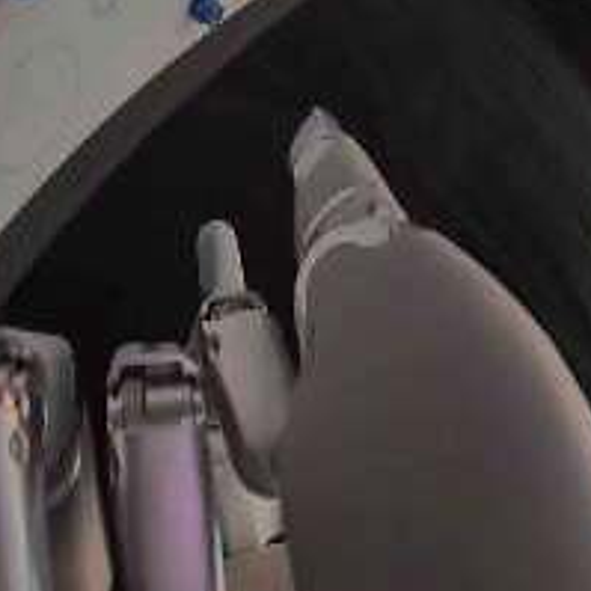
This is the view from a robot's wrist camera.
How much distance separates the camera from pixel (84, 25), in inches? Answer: 7.0 in from the camera.
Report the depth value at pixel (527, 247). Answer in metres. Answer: About 1.188 m.
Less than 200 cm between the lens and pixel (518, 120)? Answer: Yes.
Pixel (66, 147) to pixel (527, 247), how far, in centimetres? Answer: I get 132.6 cm.
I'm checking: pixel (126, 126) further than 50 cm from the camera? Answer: No.
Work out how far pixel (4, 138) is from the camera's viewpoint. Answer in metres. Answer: Somewhere near 0.168 m.
